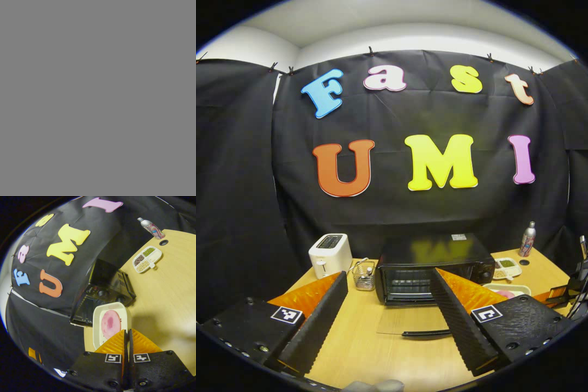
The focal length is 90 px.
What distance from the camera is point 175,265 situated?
18.6 cm

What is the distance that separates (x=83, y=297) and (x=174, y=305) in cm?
29.7

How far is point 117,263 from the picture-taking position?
626mm

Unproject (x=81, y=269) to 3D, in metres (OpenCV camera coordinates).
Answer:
(-0.141, -0.214, 0.670)

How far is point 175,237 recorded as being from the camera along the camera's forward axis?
0.192 metres

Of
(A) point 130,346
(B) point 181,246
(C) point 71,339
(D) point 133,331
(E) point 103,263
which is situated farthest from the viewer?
(C) point 71,339

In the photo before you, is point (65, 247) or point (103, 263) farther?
point (65, 247)

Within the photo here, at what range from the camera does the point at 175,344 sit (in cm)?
11.2

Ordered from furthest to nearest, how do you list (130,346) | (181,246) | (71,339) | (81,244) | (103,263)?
1. (71,339)
2. (81,244)
3. (103,263)
4. (181,246)
5. (130,346)

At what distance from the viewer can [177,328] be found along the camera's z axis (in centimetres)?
13.0

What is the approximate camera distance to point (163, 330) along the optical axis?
0.544ft

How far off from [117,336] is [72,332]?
3.205ft

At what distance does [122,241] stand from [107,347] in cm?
63.6

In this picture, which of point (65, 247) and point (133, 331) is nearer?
point (133, 331)

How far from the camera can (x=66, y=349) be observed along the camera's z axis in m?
0.902

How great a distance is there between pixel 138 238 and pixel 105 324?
61.9 cm

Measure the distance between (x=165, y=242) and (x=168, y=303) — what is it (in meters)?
0.343

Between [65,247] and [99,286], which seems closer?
[99,286]

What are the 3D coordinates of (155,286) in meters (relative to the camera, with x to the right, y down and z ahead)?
(0.194, -0.030, 0.251)

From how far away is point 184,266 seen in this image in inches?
6.02

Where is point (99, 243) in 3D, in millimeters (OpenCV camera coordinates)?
(-27, -396, 509)

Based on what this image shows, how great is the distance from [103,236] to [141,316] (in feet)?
1.907

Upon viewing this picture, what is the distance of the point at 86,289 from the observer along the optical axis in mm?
275
